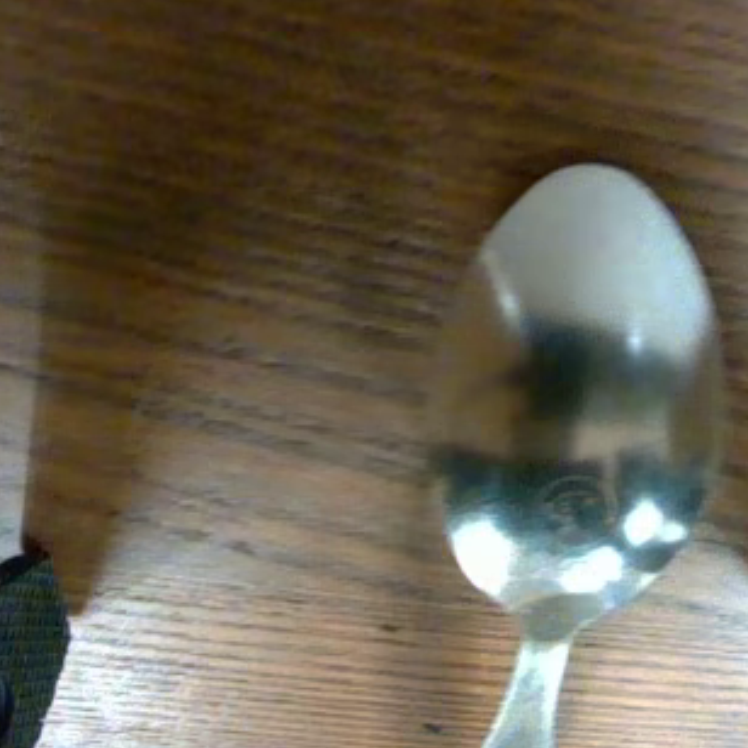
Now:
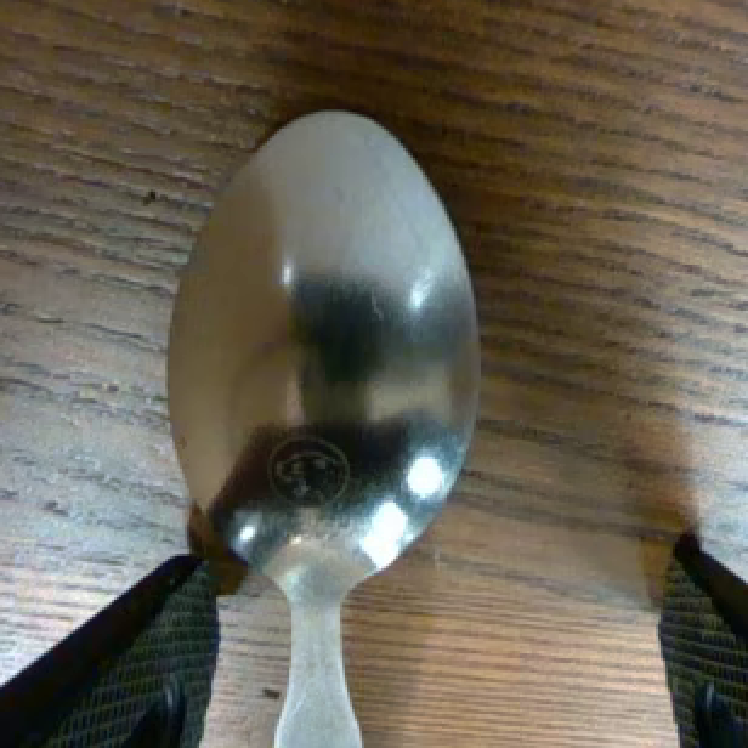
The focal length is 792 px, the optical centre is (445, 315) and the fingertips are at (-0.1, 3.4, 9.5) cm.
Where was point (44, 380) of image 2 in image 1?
[257, 422]
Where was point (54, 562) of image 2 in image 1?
[233, 601]
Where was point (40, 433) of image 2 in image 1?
[242, 474]
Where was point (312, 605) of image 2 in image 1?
[540, 642]
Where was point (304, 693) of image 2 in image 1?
[512, 727]
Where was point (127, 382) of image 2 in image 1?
[342, 424]
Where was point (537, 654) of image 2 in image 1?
[700, 683]
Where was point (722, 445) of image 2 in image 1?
out of view
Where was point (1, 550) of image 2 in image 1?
[179, 590]
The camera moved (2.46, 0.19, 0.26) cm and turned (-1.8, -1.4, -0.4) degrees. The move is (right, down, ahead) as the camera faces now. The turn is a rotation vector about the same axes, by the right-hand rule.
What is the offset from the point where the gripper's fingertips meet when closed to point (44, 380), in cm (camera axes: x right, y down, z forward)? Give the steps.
Same point in image 1: (257, 422)
Lens distortion: small
With the camera's turn undone = (257, 422) rotated by (1.8, 1.4, 0.4) degrees = (277, 395)
Shift in x = 277 - 44 = 233 px
Pixels from centre = 277 - 445 = -168 px
Depth = (focal length * move right - pixels from centre * move ahead) / shift = (792 * 2.46 - (-168) * 0.26) / 233 = (1948.32 - (-43.68)) / 233 = 1992 / 233 = 8.5 cm
Right of the camera = (x - centre x) * depth / focal length = (44 - 445) * 8.5 / 792 = -4.3 cm
Down from the camera = (y - centre y) * depth / focal length = (380 - 315) * 8.5 / 792 = 0.7 cm
Offset = (right, down, depth) - fingertips = (-4.3, 0.7, 8.5) - (-0.1, 3.4, 9.5) = (-4.2, -2.7, -1.0) cm
Between the fingers? no
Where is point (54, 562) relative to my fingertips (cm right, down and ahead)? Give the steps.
Same point in image 1: (233, 601)
Lens distortion: small
With the camera's turn undone = (233, 601) rotated by (1.8, 1.4, 0.4) degrees = (254, 570)
Shift in x = 254 - 54 = 200 px
Pixels from centre = 254 - 445 = -191 px
Depth = (focal length * move right - pixels from centre * move ahead) / shift = (792 * 2.46 - (-191) * 0.26) / 200 = (1948.32 - (-49.66)) / 200 = 1997.98 / 200 = 10.0 cm
Right of the camera = (x - centre x) * depth / focal length = (54 - 445) * 10.0 / 792 = -4.9 cm
Down from the camera = (y - centre y) * depth / focal length = (562 - 315) * 10.0 / 792 = 3.1 cm
Offset = (right, down, depth) - fingertips = (-4.9, 3.1, 10.0) - (-0.1, 3.4, 9.5) = (-4.8, -0.3, 0.5) cm
Between the fingers? maybe
